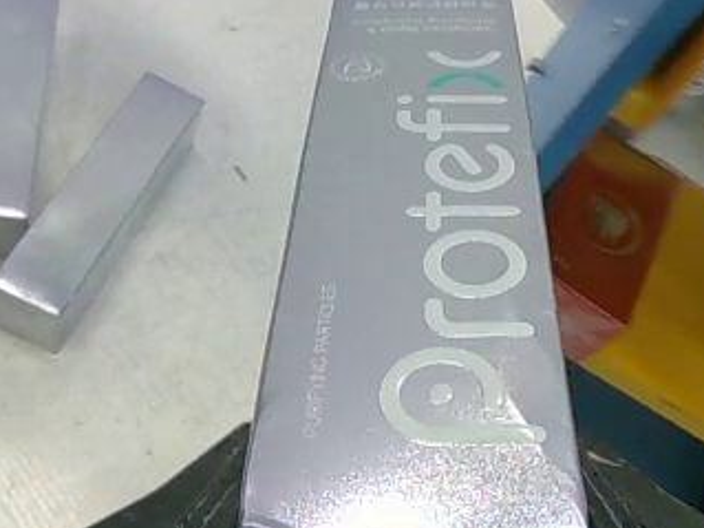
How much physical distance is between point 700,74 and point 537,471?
186 millimetres

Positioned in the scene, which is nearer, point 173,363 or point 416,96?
point 416,96

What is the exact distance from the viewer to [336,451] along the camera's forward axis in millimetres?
114

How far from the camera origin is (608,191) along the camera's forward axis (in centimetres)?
40.0

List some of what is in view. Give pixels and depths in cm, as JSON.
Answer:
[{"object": "silver toothpaste", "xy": [431, 314], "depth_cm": 13.0}]

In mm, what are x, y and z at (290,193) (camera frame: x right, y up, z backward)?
(-39, 45, -568)

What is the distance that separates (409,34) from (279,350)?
0.096 metres

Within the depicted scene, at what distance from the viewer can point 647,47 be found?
0.281 m

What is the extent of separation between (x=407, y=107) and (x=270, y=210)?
387 mm

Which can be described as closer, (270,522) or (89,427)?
(270,522)

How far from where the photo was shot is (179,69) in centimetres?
59.0

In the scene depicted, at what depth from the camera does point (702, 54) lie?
261 mm

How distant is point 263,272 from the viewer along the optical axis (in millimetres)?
533

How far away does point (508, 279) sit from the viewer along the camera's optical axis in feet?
0.443

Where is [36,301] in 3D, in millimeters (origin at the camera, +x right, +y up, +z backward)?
(-153, -19, -435)

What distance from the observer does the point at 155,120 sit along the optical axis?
51.0cm

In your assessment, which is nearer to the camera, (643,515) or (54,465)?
(643,515)

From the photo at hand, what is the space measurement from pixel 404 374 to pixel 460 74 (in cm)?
8.3
